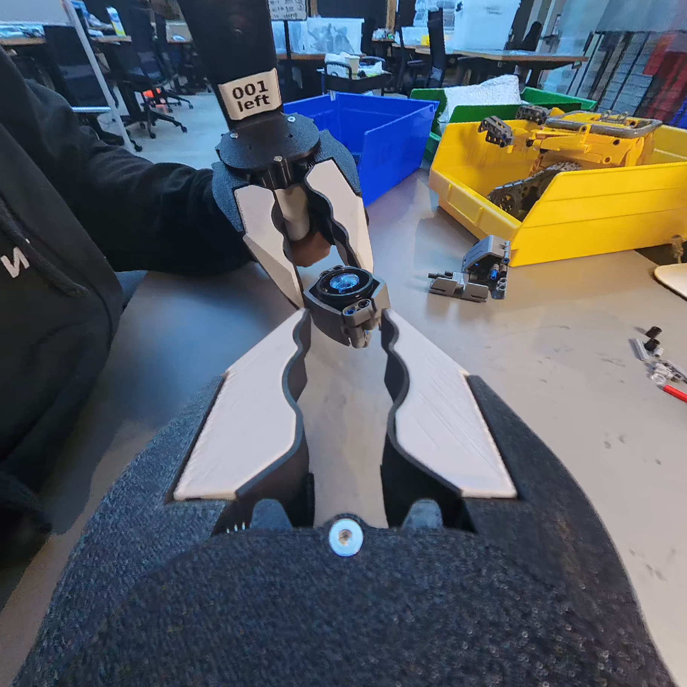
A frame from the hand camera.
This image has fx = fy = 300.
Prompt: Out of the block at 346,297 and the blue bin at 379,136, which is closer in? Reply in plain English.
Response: The closer one is the block.

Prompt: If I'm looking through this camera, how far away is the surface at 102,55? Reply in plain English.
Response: Around 307.6 cm.

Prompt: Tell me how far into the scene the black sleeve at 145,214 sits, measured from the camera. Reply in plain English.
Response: 30.5 cm.

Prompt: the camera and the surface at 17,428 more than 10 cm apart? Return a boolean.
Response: True

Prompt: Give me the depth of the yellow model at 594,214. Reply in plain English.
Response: I'd estimate 30.3 cm.

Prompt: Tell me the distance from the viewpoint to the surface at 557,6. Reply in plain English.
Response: I'd say 419.0 cm.

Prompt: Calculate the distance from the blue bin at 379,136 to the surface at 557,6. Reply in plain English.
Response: About 659.5 cm, straight-line.

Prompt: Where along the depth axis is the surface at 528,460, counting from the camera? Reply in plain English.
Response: About 6.8 cm.

